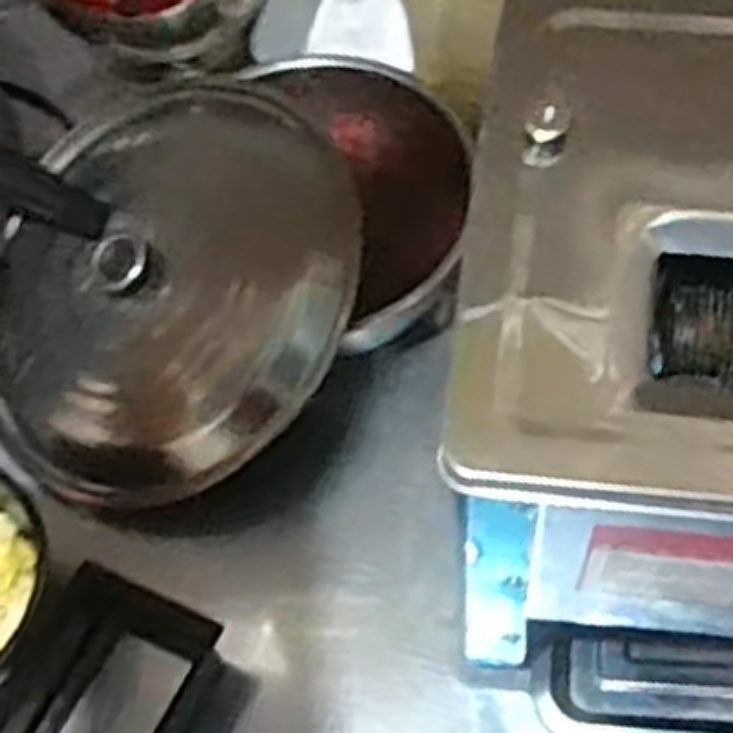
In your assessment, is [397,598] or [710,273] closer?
[710,273]

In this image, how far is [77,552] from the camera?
2.511ft

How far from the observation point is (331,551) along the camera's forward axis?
83.4 cm

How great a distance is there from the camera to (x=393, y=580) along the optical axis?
81.0 centimetres

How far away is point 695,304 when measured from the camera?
0.581 m

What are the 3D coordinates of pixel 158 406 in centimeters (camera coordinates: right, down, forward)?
(-14.8, 3.0, 86.1)

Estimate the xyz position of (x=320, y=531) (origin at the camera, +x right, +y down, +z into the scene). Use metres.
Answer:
(-0.032, 0.117, 0.844)

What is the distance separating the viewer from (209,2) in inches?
37.37

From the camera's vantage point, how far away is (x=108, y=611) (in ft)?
2.609

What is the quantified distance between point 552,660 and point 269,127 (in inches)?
17.39

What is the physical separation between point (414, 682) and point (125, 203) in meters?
0.393

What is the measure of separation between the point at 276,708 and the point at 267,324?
0.260 m

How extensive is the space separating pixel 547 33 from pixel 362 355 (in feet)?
1.058

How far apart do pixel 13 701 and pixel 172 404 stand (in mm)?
229

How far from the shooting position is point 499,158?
59.4 centimetres

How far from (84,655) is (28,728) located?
0.190 ft

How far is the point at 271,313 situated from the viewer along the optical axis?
82.0cm

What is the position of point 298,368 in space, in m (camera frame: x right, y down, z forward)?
(-0.044, 0.002, 0.799)

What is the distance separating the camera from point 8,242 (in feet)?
3.072
